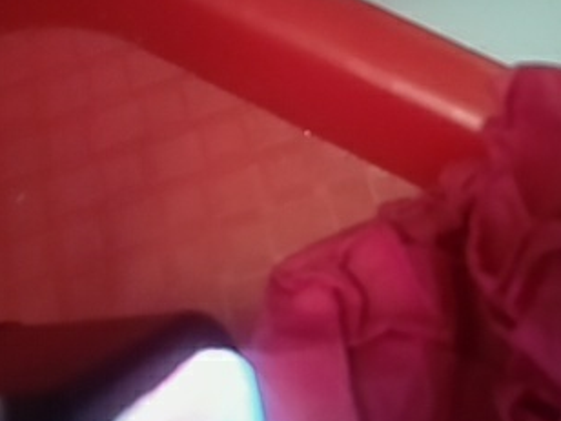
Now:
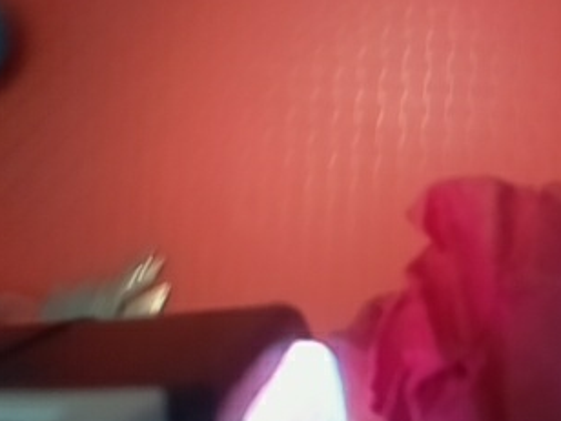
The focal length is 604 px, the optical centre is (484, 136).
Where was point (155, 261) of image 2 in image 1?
out of view
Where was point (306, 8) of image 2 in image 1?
out of view
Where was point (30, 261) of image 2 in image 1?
out of view
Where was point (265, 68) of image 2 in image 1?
out of view
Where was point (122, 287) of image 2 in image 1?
out of view
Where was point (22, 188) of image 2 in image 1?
out of view
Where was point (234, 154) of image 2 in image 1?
out of view
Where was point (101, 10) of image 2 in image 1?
out of view
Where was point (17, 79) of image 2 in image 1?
out of view
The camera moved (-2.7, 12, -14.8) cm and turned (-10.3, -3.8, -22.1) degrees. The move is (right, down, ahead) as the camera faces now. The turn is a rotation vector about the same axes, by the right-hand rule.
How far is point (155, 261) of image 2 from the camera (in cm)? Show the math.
Match in image 1: out of view, so can't triangulate
Estimated depth ≈ 22.1 cm
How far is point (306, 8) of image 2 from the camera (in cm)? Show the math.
Match in image 1: out of view, so can't triangulate
Estimated depth ≈ 22.9 cm
